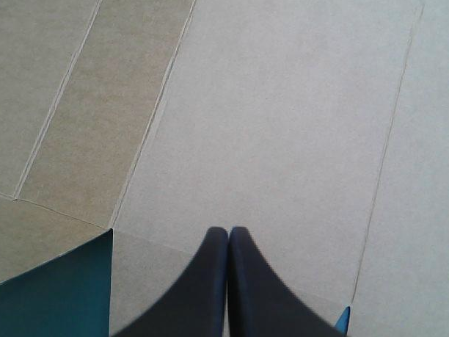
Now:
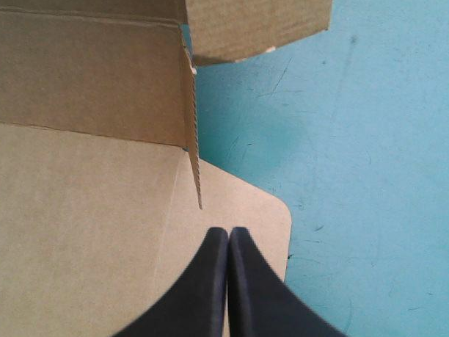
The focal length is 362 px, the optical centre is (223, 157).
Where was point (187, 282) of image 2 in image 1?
on the gripper
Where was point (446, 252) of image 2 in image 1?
out of view
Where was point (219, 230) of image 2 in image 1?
on the gripper
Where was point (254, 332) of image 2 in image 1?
on the gripper
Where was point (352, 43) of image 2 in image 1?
out of view
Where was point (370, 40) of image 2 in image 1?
out of view
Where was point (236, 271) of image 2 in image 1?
on the gripper
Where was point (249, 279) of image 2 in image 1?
on the gripper
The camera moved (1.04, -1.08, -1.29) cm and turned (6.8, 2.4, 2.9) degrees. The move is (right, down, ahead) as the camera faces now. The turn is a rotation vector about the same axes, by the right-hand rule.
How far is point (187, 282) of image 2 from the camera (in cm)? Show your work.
Match in image 1: it moves with the camera, so can't triangulate
Depth ≈ 8.4 cm
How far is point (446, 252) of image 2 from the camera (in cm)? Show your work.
Match in image 1: out of view, so can't triangulate
Depth ≈ 27.7 cm
